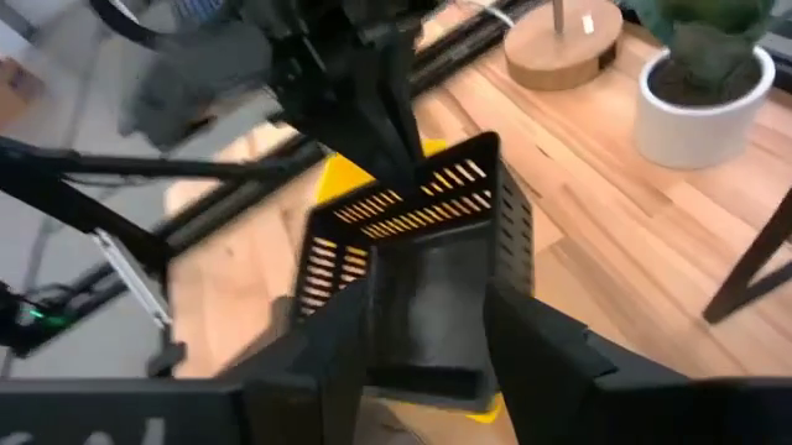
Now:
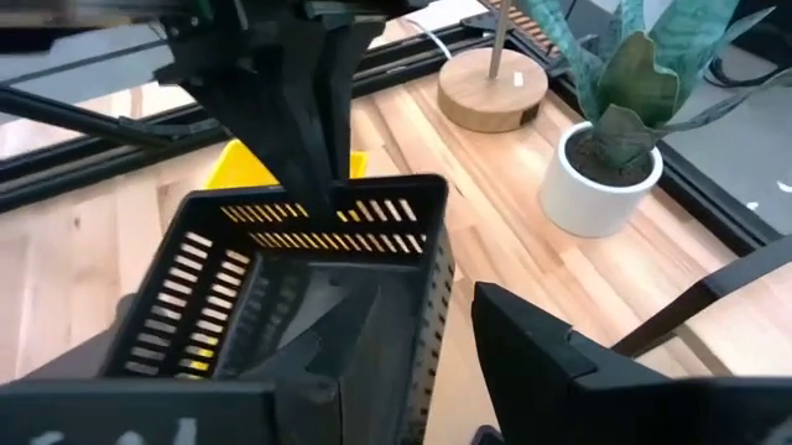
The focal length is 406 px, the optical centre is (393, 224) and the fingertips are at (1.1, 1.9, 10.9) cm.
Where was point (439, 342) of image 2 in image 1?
[531, 286]
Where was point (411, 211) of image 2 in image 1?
[479, 169]
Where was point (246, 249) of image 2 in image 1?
[362, 243]
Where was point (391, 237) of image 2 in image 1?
[472, 197]
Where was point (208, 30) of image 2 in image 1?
[300, 79]
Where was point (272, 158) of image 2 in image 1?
[363, 159]
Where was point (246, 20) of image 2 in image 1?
[323, 64]
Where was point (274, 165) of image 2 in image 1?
[365, 164]
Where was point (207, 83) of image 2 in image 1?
[308, 116]
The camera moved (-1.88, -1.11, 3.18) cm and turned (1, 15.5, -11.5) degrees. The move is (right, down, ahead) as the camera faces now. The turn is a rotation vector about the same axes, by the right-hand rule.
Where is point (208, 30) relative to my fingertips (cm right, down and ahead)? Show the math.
Match in image 1: (300, 79)
Lens distortion: small, but the parallax is too slight for a reliable depth
Depth by eye ~ 12.0 cm
Right of the camera = (x - centre x) * depth / focal length = (208 - 393) * 12.0 / 406 = -5.5 cm
Down from the camera = (y - centre y) * depth / focal length = (30 - 224) * 12.0 / 406 = -5.7 cm
Offset = (right, down, depth) - fingertips = (-5.5, -5.7, 12.0) - (1.1, 1.9, 10.9) = (-6.6, -7.6, 1.1) cm
Between the fingers? no
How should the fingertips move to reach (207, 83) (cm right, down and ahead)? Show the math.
Match in image 1: (308, 116)
Lens distortion: small, but the parallax is too slight for a reliable depth
Depth by eye ~ 14.0 cm
Right of the camera = (x - centre x) * depth / focal length = (207 - 393) * 14.0 / 406 = -6.4 cm
Down from the camera = (y - centre y) * depth / focal length = (83 - 224) * 14.0 / 406 = -4.9 cm
Offset = (right, down, depth) - fingertips = (-6.4, -4.9, 14.0) - (1.1, 1.9, 10.9) = (-7.5, -6.8, 3.1) cm
Between the fingers? no
